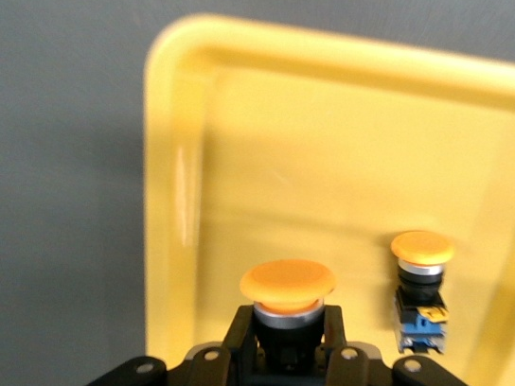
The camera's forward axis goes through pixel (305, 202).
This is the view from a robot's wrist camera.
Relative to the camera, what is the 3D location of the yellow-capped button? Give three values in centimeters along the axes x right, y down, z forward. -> (-0.7, 3.2, 14.8)
